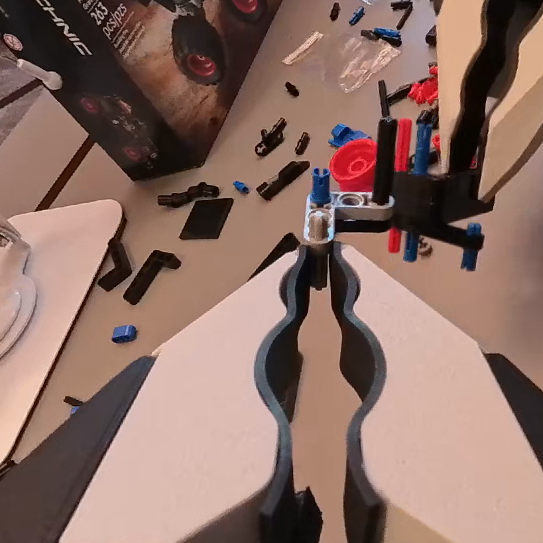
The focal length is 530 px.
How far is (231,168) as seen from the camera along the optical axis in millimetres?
393

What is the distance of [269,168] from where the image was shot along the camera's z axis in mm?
371

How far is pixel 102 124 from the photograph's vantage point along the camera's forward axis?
0.40m

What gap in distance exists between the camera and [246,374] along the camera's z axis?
90 millimetres

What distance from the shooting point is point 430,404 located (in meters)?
0.08

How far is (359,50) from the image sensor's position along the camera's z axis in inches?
15.59

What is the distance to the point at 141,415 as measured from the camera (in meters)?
0.08

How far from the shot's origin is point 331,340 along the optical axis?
0.26 m
